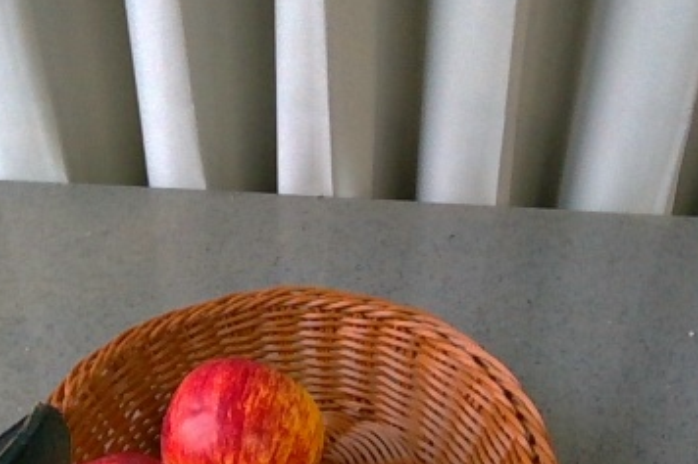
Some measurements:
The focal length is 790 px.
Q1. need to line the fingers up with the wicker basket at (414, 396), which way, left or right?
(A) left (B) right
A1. B

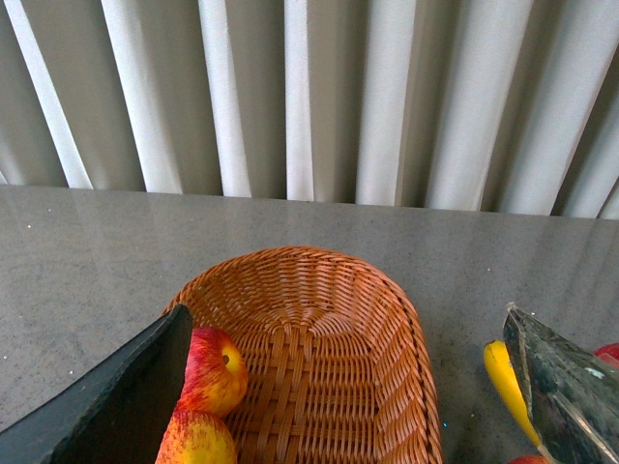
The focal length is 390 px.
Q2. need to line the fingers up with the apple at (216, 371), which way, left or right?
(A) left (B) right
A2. A

